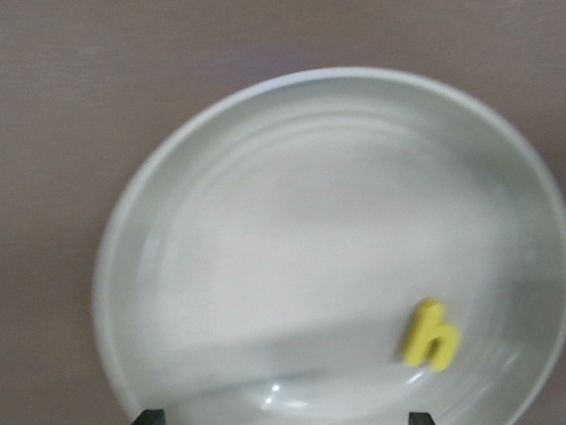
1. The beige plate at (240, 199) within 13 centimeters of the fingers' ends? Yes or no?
yes
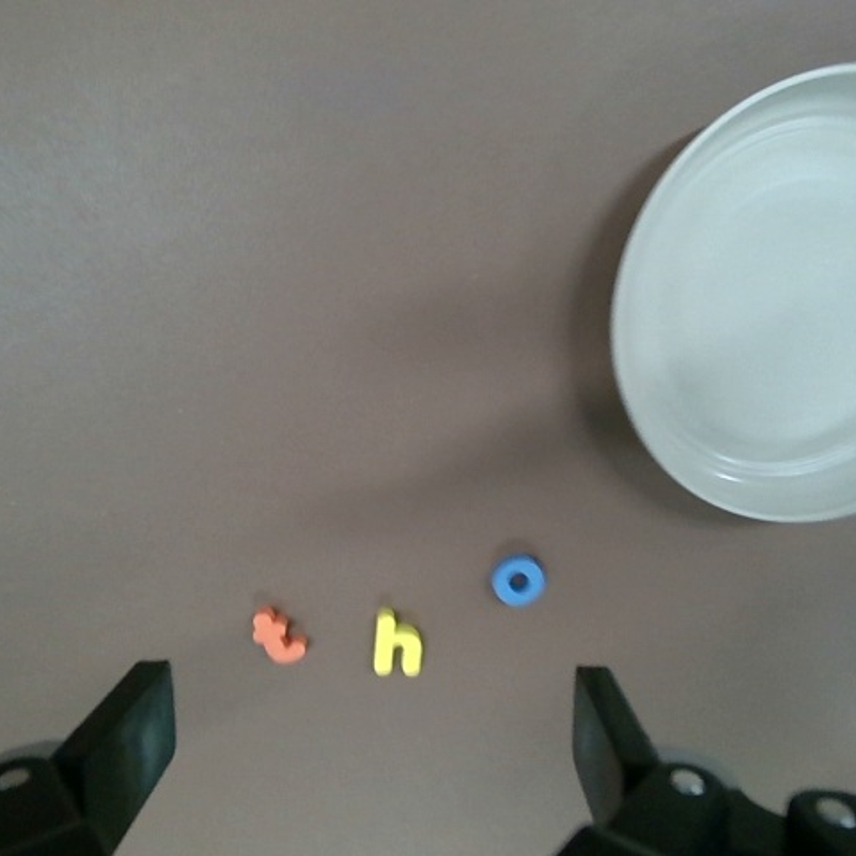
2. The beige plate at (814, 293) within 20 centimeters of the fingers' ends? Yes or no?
no
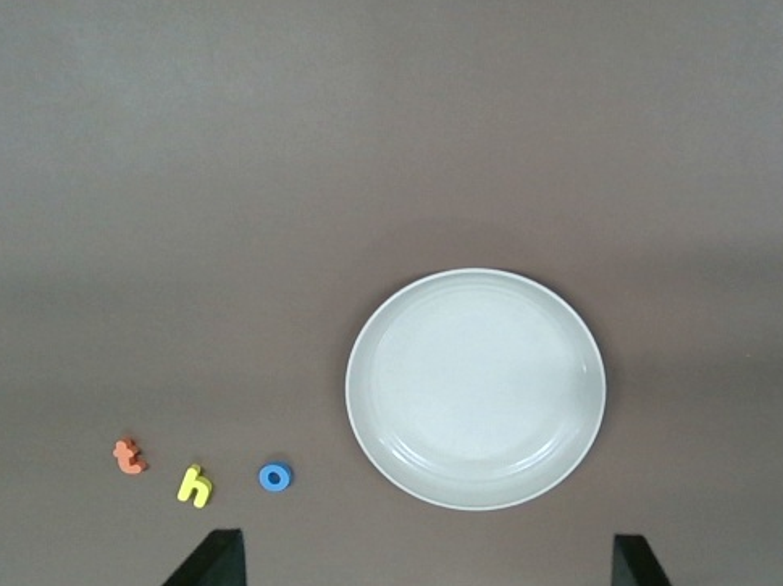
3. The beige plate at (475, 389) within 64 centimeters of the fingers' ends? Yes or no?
yes
